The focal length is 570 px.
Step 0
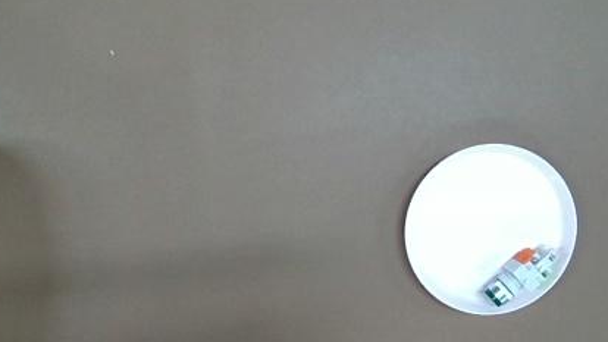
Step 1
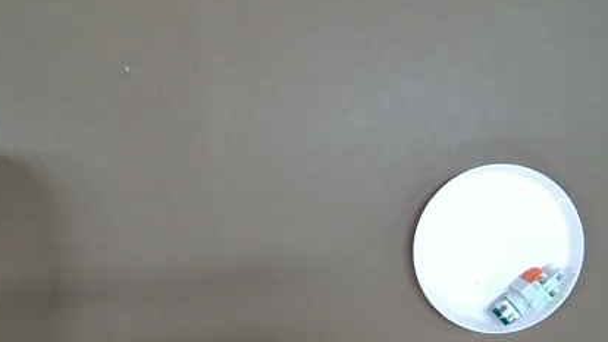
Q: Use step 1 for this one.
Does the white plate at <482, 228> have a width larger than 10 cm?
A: Yep.
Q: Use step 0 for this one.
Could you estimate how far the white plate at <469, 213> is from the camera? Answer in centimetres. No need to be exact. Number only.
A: 62
